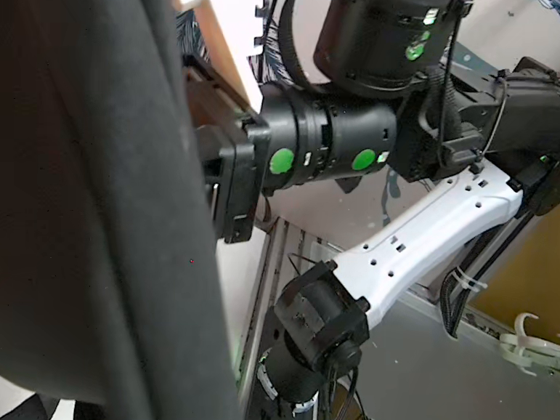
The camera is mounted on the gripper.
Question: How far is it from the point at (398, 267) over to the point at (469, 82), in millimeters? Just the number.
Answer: 188

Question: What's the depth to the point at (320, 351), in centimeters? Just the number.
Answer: 49.2

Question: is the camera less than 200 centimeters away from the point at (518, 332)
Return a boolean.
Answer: true

